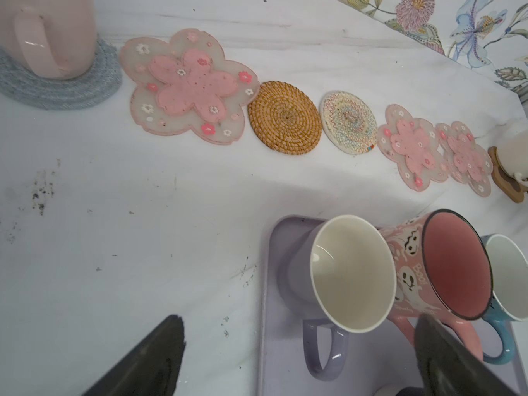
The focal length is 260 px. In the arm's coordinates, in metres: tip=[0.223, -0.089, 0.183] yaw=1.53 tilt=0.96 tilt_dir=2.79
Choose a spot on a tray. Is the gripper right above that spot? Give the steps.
Tray: pixel (281, 379)
Spot straight below the gripper: (219, 321)
Offset right in the picture ≈ 0.061 m
Offset up in the picture ≈ -0.047 m
Picture right, in the arm's axes = (cos(yaw), sin(yaw)) = (cos(1.53), sin(1.53)) = (0.041, 0.999)
Picture up, in the arm's axes = (-sin(yaw), cos(yaw)) = (-0.999, 0.041)
Move = offset right × picture right + offset up × picture up = 0.061 × (0.041, 0.999) + (-0.047) × (-0.999, 0.041) = (0.049, 0.059) m
New position = tip + move = (0.223, -0.089) + (0.049, 0.059) = (0.272, -0.030) m
Distance to move = √(0.049² + 0.059²) = 0.077 m
Lined up (within 0.02 m)? 0.077 ≥ 0.02, so no
